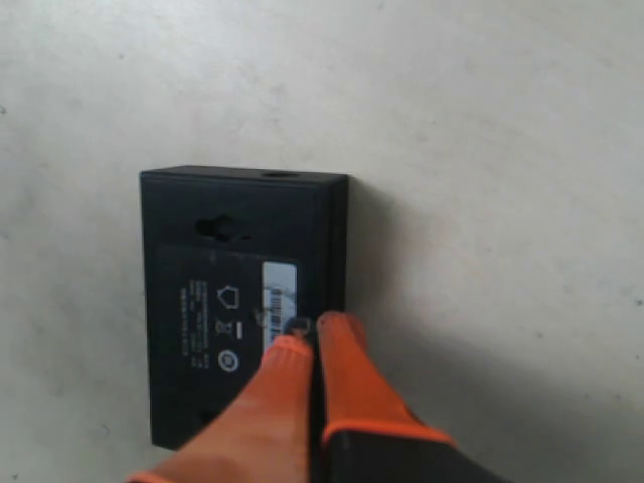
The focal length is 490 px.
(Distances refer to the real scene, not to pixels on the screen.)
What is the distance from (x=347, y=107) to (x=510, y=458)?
0.348ft

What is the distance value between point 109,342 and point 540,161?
0.155m

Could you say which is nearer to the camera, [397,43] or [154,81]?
[397,43]

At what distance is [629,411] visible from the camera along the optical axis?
0.124 m

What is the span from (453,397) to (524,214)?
2.18 inches

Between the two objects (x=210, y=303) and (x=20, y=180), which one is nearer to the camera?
(x=210, y=303)

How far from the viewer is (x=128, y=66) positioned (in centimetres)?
15.6

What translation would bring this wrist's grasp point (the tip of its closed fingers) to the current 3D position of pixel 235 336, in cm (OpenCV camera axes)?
(-2.1, -0.2, 0.9)

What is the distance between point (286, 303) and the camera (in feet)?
0.401

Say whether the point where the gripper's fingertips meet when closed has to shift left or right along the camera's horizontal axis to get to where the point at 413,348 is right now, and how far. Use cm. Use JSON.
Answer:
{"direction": "right", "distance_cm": 2.7}

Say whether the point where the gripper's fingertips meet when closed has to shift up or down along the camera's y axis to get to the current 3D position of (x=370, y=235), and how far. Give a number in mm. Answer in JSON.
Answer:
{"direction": "up", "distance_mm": 28}

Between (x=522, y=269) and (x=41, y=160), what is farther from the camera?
(x=41, y=160)

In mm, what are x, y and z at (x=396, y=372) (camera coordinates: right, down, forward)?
(22, 44, 144)

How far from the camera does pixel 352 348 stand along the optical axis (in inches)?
3.80

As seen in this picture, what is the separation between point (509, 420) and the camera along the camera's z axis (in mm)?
136

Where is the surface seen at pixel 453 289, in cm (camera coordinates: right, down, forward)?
(3.6, 1.8, 13.4)

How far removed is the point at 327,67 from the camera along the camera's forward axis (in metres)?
0.134

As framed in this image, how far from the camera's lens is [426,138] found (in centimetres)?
12.9

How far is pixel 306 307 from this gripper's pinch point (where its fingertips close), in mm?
11

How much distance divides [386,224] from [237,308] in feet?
0.150

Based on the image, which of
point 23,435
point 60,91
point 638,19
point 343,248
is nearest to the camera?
point 638,19

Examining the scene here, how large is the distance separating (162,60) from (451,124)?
0.088 metres

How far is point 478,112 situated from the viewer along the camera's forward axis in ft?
0.403

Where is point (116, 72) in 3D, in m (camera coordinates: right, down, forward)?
(-0.065, -0.047, 0.158)

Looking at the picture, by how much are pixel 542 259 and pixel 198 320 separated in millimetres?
90

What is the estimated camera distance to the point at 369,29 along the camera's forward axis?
128 mm

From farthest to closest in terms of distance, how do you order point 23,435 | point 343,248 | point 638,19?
point 23,435 > point 343,248 > point 638,19
